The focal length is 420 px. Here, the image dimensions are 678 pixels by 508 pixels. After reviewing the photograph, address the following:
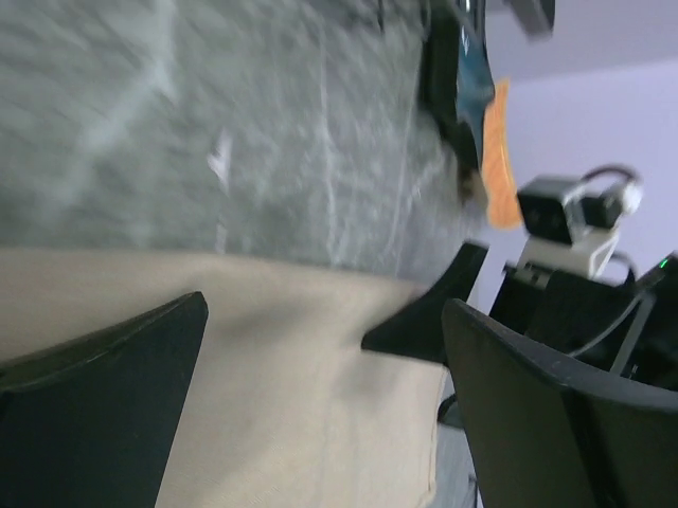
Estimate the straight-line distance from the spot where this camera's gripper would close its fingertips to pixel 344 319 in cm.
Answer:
12.5

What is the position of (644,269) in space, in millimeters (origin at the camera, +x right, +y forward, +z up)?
(474, 632, -20)

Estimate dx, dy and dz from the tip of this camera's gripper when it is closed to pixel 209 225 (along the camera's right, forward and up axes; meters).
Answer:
(-0.046, 0.019, 0.030)

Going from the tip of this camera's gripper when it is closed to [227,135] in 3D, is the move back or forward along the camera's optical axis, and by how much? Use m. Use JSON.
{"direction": "forward", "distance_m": 0.025}

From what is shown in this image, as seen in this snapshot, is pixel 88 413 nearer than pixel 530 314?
Yes

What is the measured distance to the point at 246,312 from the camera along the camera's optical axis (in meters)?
0.188

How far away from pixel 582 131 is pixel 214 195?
0.704 metres

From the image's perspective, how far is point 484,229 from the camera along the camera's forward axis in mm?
717

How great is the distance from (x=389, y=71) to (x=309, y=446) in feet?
0.904

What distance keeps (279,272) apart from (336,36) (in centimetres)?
15.0

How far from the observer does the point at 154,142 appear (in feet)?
0.472

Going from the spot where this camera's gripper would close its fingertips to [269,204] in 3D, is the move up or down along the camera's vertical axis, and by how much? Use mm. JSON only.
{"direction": "up", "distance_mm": 43}

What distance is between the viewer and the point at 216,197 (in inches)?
6.72

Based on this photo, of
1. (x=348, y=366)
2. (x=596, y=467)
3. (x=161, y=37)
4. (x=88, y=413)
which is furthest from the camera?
(x=348, y=366)

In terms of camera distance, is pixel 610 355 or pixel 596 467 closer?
pixel 596 467

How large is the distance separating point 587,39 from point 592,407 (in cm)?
70.9

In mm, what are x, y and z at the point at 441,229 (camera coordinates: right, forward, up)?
(118, 474, 31)

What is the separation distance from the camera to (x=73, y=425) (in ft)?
0.255

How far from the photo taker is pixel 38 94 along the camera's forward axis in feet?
0.367

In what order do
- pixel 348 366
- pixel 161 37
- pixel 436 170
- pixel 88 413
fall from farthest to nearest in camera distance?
pixel 436 170
pixel 348 366
pixel 161 37
pixel 88 413

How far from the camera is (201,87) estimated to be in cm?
16.1

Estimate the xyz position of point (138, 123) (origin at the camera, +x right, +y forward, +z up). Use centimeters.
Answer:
(-6.7, 13.8, 4.5)

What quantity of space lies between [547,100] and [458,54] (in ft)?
1.440

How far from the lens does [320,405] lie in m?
0.249

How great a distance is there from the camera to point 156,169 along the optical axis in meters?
0.145

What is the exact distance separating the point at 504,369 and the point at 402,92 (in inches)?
12.02

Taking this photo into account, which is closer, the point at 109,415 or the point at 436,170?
the point at 109,415
